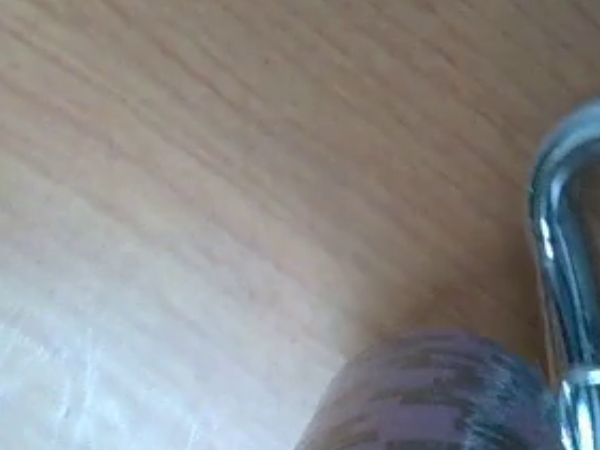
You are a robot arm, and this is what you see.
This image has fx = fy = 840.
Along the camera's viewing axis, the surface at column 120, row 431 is 15.7 centimetres out.
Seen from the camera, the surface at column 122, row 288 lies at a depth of 15.2 centimetres.
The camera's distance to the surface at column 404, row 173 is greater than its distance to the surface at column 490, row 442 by 5.3 centimetres.
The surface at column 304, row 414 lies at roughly 15.2 centimetres from the camera.
